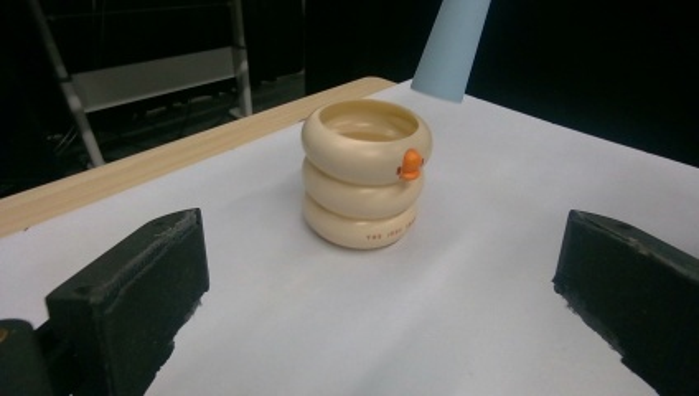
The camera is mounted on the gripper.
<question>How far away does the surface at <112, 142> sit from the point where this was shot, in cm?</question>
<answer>Looks like 167.0 cm.</answer>
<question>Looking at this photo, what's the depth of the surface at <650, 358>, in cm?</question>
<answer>Its depth is about 6.7 cm.</answer>
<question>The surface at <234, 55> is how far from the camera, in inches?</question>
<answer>Looks like 70.0 in.</answer>
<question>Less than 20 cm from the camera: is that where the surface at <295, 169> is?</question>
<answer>No</answer>
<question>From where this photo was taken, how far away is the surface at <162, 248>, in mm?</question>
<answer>Looks like 67 mm.</answer>
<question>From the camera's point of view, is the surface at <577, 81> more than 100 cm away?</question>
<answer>No</answer>
